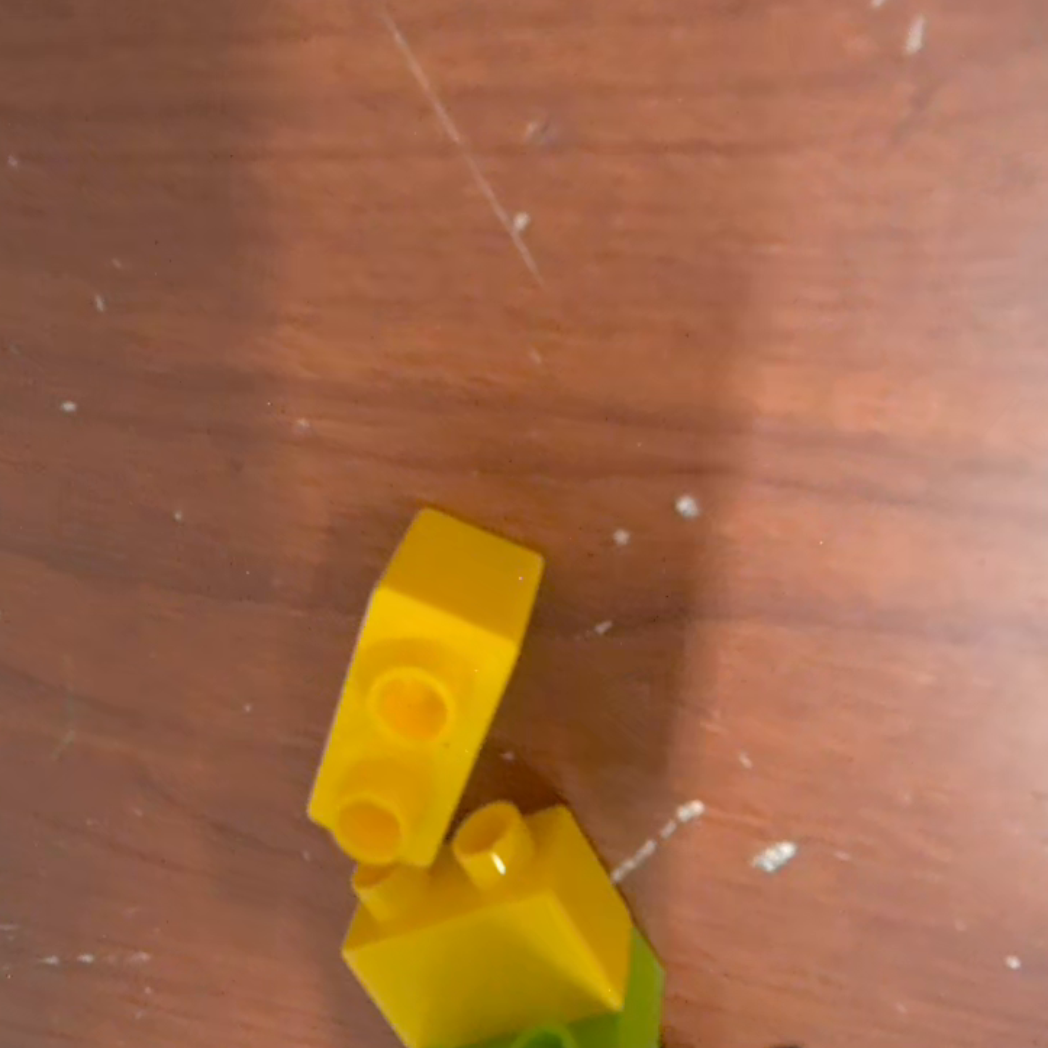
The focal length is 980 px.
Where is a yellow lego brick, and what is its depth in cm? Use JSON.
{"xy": [448, 615], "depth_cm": 10.4}
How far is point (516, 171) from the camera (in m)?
0.10
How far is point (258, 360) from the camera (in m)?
0.12
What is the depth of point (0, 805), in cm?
16.4
